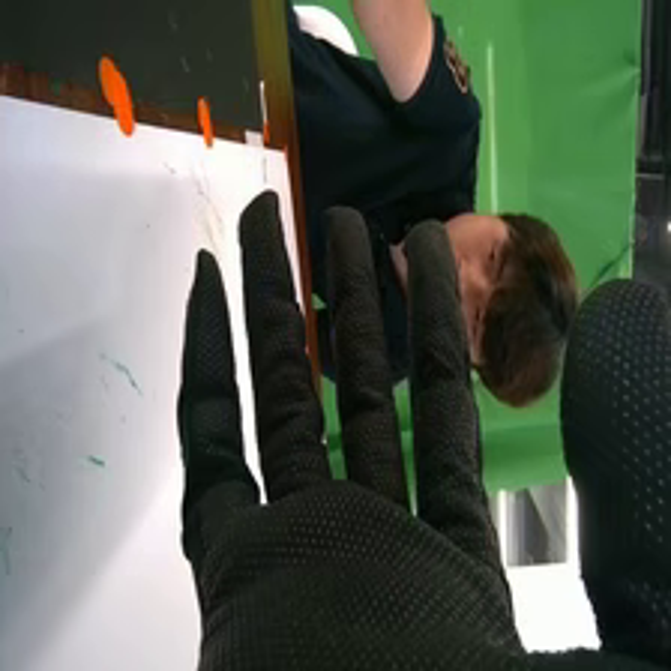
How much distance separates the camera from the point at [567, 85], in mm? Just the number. 1220
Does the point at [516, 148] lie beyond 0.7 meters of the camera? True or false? true
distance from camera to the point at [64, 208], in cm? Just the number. 13.9
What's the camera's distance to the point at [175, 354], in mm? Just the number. 201
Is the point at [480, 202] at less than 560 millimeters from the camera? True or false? false
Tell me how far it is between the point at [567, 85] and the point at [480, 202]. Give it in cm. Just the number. 36.5
